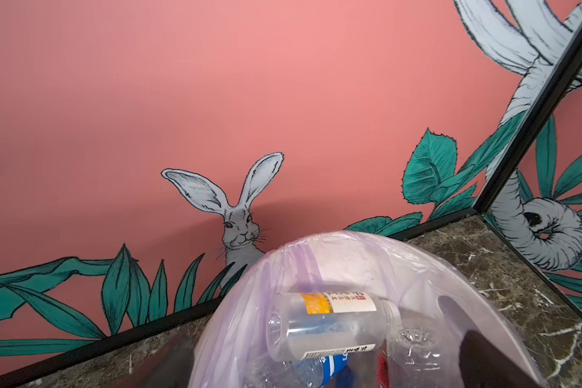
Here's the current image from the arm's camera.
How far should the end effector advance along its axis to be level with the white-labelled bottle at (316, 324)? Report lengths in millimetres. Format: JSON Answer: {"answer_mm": 128}
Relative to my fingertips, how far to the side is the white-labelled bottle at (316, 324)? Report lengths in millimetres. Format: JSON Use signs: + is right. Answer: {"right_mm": -5}
